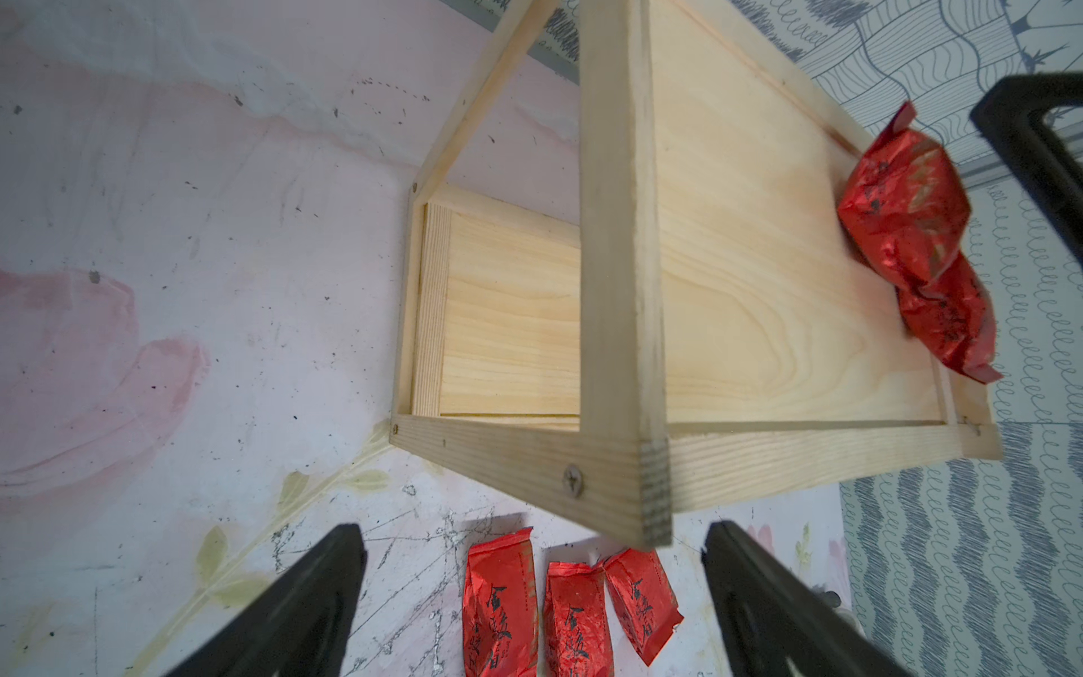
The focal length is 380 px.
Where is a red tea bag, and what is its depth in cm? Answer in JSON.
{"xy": [498, 593], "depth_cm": 26.7}
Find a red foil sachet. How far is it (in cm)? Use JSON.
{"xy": [645, 602], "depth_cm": 33.1}
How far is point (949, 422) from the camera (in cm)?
23.1
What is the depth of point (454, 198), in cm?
28.8
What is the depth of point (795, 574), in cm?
50.2
